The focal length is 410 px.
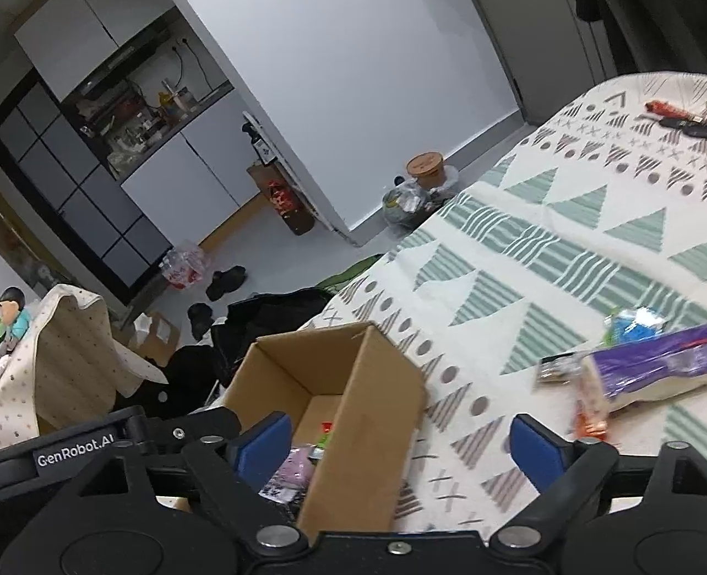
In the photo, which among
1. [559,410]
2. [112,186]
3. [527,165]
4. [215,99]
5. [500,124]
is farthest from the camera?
[112,186]

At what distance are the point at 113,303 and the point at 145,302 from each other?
1.291 ft

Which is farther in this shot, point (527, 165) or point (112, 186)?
point (112, 186)

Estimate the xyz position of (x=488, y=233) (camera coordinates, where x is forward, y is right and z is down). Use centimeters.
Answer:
(45.6, 15.5, -6.4)

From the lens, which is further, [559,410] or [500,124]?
[500,124]

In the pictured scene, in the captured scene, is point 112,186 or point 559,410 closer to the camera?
point 559,410

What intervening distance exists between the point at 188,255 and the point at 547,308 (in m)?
2.195

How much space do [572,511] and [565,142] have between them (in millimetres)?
557

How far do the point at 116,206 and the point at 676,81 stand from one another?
316.2 cm

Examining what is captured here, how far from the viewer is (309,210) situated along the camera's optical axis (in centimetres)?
187.3

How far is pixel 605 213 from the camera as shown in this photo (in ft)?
1.211

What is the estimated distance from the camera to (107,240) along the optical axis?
2701mm

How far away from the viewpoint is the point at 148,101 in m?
2.404

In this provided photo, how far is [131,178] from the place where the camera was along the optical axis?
2.167 meters

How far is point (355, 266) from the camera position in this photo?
1452 millimetres

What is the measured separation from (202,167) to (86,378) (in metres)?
1.715

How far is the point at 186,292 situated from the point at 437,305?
212.5 centimetres

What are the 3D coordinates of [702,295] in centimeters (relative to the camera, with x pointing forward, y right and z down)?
(24.2, 27.6, 0.0)

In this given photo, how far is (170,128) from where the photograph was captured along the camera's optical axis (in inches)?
87.76

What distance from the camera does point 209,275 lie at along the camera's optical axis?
2218mm

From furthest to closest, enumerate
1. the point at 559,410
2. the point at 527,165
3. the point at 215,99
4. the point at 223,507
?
the point at 215,99
the point at 527,165
the point at 559,410
the point at 223,507

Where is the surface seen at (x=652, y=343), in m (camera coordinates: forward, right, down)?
(0.220, 0.199, 0.035)

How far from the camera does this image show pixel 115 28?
182.0 centimetres
